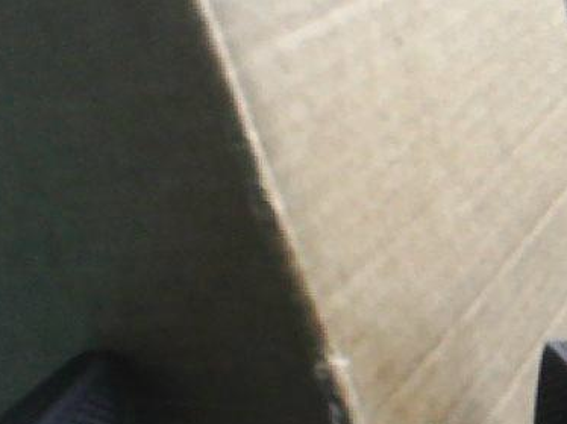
Query: tool tip to the creased board at pixel (420, 179), distance please
Result: The gap between the jaw tips and the creased board at pixel (420, 179) is about 3.8 cm.
